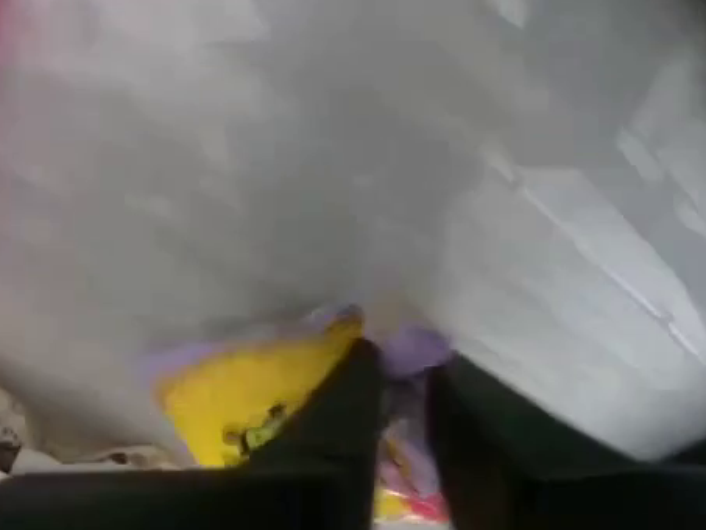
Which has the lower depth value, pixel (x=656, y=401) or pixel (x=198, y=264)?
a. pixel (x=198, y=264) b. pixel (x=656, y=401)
a.
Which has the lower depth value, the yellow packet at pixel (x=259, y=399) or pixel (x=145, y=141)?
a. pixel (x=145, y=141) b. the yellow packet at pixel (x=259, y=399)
a.
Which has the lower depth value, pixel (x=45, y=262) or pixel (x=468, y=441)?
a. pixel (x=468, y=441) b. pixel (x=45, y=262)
a.
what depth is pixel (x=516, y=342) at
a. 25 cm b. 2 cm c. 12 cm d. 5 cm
c.
